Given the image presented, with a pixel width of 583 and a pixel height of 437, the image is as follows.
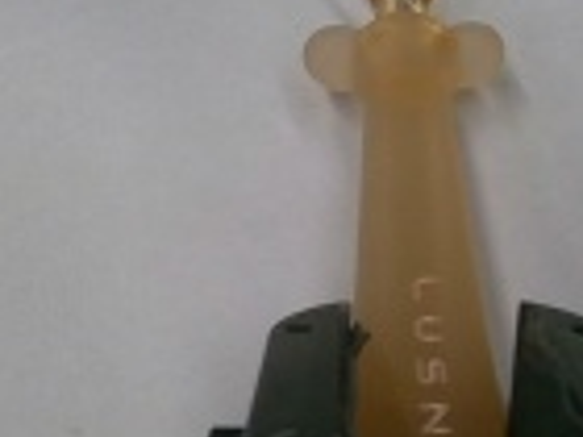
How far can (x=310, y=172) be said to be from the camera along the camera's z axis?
127mm

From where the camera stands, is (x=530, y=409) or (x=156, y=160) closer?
(x=530, y=409)

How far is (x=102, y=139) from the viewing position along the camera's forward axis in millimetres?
132

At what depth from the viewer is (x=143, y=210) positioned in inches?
4.95

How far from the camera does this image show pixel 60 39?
141 millimetres

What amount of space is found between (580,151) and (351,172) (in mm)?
32

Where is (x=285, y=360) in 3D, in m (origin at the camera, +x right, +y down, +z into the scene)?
(0.000, 0.013, 0.080)

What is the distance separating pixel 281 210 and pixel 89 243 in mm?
26

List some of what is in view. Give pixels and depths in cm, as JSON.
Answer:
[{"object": "spoon", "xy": [426, 206], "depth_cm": 9.4}]

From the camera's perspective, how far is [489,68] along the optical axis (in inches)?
5.10

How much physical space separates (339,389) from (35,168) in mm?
71

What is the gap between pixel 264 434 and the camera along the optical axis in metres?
0.069

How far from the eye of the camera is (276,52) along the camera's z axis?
5.41 inches

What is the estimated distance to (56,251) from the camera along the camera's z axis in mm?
123

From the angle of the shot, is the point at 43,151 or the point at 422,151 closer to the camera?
the point at 422,151

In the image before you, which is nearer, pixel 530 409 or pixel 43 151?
pixel 530 409

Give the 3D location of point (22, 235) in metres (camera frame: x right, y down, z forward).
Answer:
(-0.036, 0.002, 0.125)
